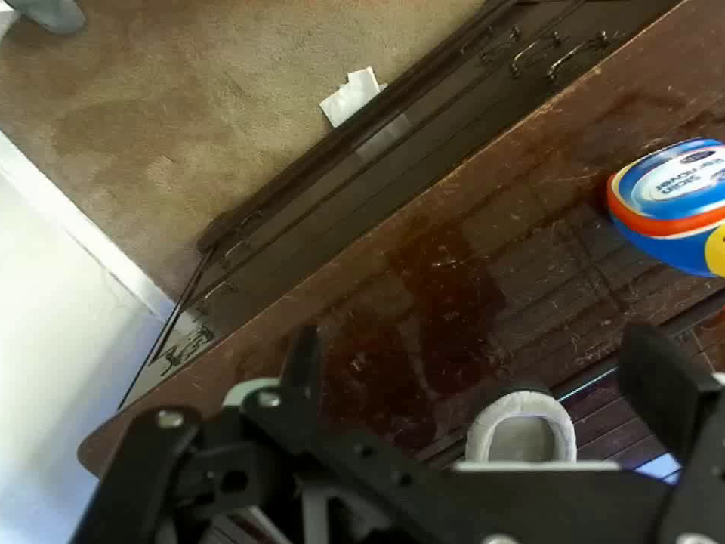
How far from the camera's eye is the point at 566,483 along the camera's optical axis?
9.2 centimetres

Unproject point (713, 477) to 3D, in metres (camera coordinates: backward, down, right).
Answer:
(-0.084, 0.031, 0.054)

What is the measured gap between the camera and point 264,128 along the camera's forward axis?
1.119m

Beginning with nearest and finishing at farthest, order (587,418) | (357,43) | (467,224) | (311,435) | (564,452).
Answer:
(311,435)
(564,452)
(467,224)
(587,418)
(357,43)

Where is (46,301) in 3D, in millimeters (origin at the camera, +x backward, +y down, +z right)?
(-1035, 55, -586)

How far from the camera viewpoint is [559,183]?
1.793 ft

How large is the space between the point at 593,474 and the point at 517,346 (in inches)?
22.09

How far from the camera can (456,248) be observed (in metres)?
0.577

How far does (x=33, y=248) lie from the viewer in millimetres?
1081

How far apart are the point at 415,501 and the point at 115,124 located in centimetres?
119.7

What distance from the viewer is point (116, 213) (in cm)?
120.6

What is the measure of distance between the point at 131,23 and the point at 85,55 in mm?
112

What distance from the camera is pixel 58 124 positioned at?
1.116 m

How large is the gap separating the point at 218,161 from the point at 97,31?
313 mm

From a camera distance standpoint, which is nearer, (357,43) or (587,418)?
(587,418)

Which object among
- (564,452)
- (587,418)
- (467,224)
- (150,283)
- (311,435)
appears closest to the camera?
(311,435)

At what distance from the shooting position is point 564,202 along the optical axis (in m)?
0.556

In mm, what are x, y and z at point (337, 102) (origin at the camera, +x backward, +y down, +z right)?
(-1069, -326, -47)

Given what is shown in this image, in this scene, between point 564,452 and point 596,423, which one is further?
point 596,423

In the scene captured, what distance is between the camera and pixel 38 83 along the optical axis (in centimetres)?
107.8

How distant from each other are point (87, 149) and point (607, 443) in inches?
42.64

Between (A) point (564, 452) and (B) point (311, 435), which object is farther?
(A) point (564, 452)

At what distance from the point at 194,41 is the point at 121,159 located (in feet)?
0.949
